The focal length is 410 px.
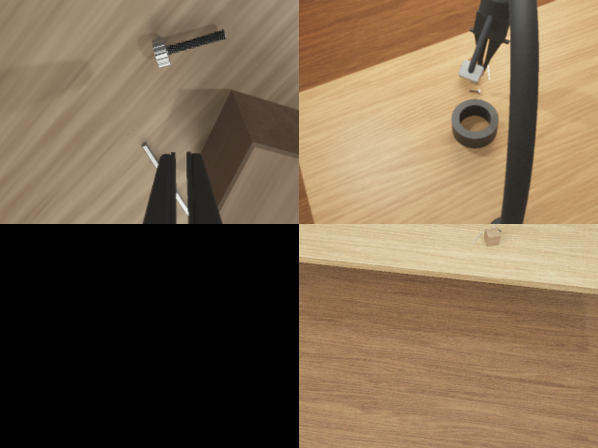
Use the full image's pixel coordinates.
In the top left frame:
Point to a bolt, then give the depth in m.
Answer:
(182,45), 0.165 m

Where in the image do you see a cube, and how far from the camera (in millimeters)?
[268, 166], 156 millimeters

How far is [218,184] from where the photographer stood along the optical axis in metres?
0.172

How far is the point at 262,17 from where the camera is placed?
0.167 m

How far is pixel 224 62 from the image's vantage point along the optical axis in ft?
0.583

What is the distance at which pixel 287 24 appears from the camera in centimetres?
16.9
